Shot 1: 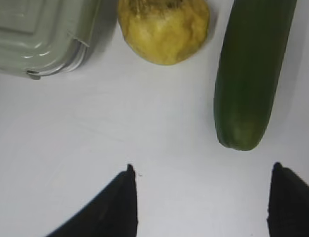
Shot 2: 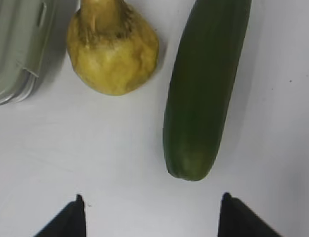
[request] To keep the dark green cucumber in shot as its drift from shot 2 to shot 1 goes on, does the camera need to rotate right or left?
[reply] right
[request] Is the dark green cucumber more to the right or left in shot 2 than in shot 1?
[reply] left
